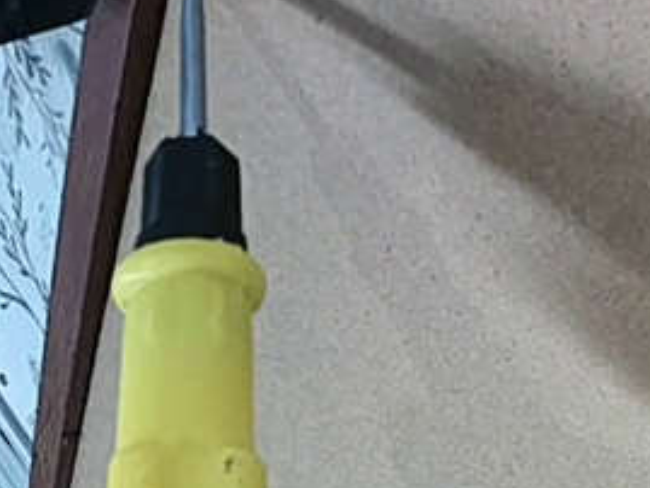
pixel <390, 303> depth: 5.4in.
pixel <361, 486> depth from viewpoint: 6.2in.
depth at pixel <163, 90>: 6.3in.
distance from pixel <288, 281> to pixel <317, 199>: 0.8in.
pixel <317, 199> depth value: 5.5in.
